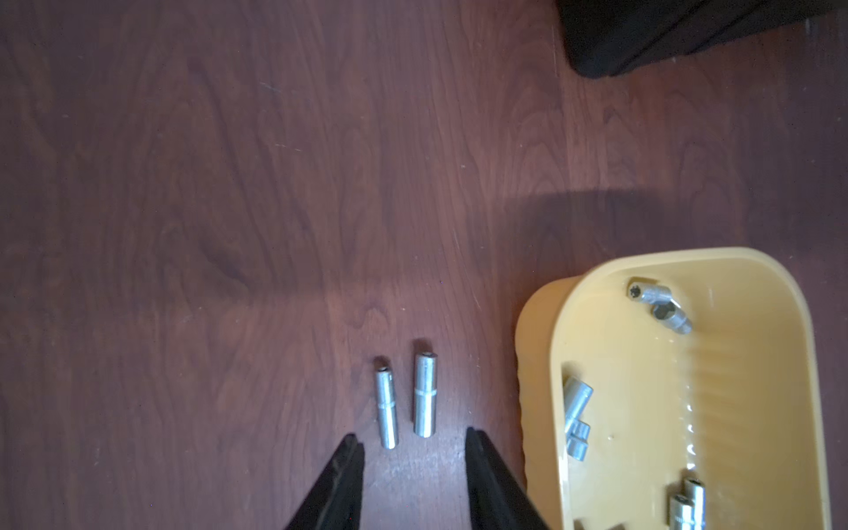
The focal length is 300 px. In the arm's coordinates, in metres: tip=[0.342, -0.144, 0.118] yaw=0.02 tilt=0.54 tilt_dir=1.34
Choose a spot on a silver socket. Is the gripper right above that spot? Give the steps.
Silver socket: at (425, 359)
Going straight down, the gripper lands at: (396, 356)
Error right in the image ~ 0.018 m
Error up in the image ~ 0.000 m
Image right, in the arm's axes = (cos(yaw), sin(yaw)) = (cos(0.02), sin(0.02)) = (1.000, 0.020)
Image up, in the arm's axes = (-sin(yaw), cos(yaw)) = (-0.020, 1.000)
Move = error right * image right + error up * image up = 0.018 * (1.000, 0.020) + 0.000 * (-0.020, 1.000) = (0.018, 0.000) m
New position = tip + move = (0.342, -0.144) + (0.018, 0.000) = (0.360, -0.144) m
Length of the move = sqrt(0.018**2 + 0.000**2) = 0.018 m
Lined up (within 0.02 m)? 0.018 < 0.02, so yes
